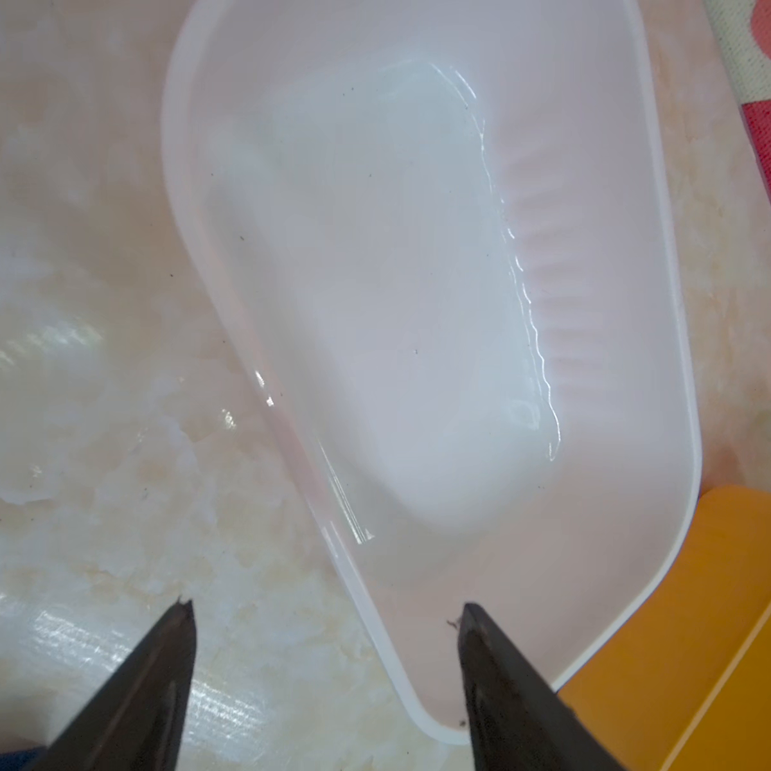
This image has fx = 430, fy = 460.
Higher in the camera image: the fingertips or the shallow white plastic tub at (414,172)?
the shallow white plastic tub at (414,172)
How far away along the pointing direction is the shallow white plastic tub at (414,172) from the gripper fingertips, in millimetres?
145
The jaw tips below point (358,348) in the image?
yes
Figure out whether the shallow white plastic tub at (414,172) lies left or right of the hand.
right
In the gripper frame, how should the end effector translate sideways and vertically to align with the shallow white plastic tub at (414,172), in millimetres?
41 to the right; 78 up
